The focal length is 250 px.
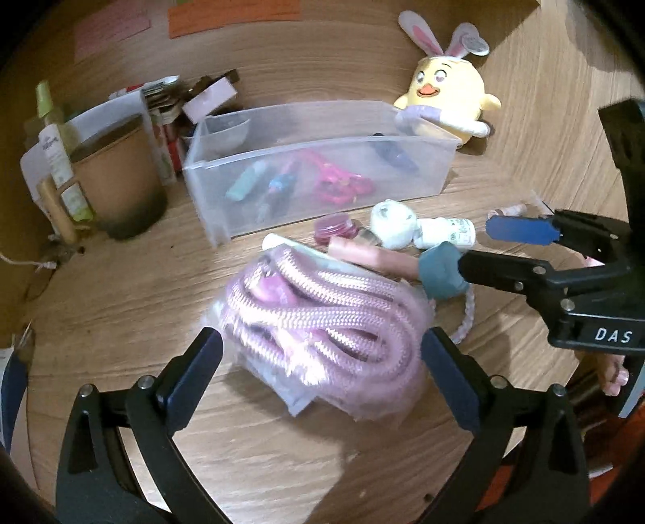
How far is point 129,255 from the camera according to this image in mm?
192

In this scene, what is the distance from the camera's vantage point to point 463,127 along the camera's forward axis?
28.9 centimetres

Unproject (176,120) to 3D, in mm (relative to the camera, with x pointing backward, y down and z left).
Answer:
(-250, -187, 195)

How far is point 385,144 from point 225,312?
17.4cm

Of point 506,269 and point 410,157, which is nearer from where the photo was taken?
point 506,269

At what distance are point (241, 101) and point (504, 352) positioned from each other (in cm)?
46.2

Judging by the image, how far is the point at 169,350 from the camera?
5.27 inches

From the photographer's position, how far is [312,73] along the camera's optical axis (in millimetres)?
331

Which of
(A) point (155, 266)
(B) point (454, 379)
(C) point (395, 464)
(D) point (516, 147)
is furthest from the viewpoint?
(D) point (516, 147)

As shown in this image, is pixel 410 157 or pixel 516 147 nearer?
pixel 410 157

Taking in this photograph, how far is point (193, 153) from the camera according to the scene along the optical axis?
0.512ft

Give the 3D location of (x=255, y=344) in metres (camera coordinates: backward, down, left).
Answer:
(-0.113, 0.041, 0.032)

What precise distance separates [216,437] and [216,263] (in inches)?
5.13

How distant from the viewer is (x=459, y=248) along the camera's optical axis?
0.184 meters

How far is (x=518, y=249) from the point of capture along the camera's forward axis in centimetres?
20.2

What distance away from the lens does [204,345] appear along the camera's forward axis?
8.8cm

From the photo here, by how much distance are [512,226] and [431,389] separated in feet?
0.414
